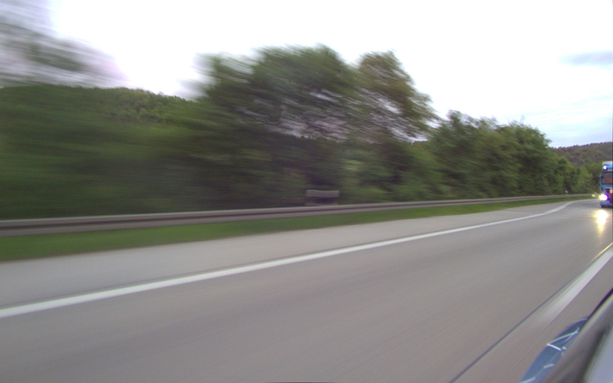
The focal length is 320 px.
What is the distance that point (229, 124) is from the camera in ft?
47.3

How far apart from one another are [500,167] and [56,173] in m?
42.0

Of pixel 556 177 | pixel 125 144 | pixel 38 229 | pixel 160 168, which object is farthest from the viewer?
pixel 556 177

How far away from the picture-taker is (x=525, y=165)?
136 ft

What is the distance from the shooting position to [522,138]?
42021 millimetres

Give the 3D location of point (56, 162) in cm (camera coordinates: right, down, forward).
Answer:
(-930, -92, 1198)

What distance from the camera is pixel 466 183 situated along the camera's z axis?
97.3 feet

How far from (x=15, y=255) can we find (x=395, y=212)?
14.3 metres

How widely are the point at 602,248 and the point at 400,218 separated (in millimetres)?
7374

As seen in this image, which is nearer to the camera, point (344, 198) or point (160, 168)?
point (160, 168)

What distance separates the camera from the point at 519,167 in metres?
36.6

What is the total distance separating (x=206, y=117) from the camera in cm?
1375

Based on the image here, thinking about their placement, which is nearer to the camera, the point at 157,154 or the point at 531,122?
the point at 157,154

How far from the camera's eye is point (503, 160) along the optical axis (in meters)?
36.4

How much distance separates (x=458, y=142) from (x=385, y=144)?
274 inches

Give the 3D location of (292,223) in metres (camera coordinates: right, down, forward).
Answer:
(-0.34, 1.23, 11.26)

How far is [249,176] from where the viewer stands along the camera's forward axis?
15.4 metres

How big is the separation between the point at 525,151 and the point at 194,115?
43.0 meters

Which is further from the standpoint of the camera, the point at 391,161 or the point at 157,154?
the point at 391,161

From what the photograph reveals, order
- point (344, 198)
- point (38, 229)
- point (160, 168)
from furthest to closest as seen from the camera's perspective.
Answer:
point (344, 198) > point (160, 168) > point (38, 229)

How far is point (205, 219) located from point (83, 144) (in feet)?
19.7

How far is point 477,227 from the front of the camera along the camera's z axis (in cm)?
1181

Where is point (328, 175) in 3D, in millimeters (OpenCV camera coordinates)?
(1497, -693, 18199)
